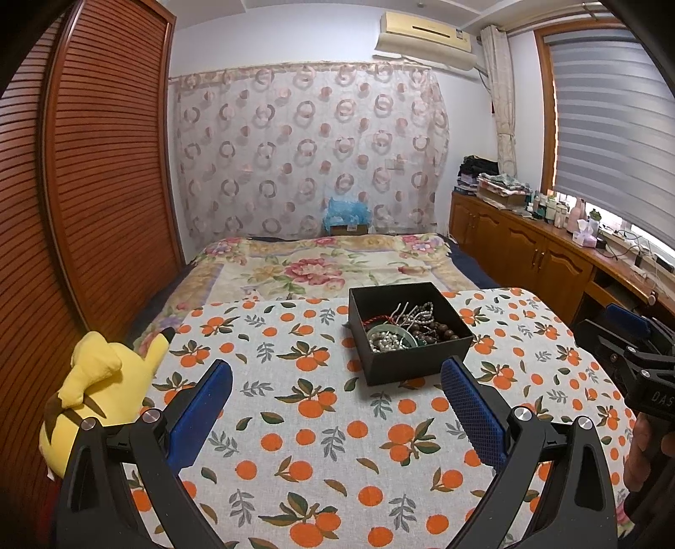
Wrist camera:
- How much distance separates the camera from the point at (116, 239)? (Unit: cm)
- It's 66.1 centimeters away.
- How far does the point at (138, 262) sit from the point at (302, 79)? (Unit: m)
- roughly 1.790 meters
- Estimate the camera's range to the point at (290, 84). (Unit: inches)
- The point at (290, 84) sits about 61.6 inches away.
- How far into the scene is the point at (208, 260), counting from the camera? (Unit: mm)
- Estimated at 1204 millimeters.
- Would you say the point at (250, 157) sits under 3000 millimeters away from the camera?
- Yes.
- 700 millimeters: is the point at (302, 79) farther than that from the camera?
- Yes.
